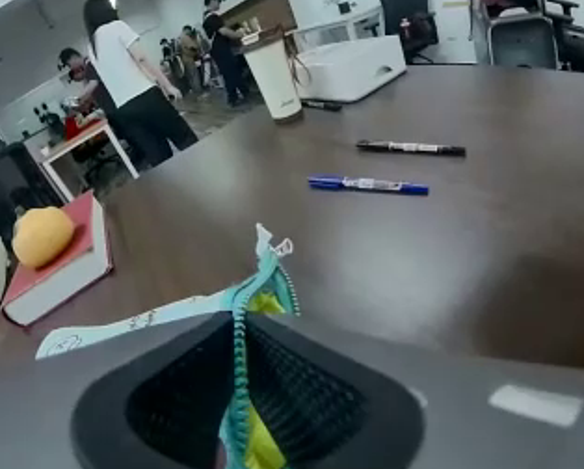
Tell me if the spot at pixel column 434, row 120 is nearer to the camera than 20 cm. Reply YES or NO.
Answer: NO
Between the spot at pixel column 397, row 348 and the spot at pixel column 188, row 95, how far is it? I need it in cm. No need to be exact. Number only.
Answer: 586
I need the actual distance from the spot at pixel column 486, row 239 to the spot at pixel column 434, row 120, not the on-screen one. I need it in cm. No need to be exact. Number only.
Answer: 24
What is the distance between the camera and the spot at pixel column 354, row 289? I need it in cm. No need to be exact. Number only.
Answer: 23
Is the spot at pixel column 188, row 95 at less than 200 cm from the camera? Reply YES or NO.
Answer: NO
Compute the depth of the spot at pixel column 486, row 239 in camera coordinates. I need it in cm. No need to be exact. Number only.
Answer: 22
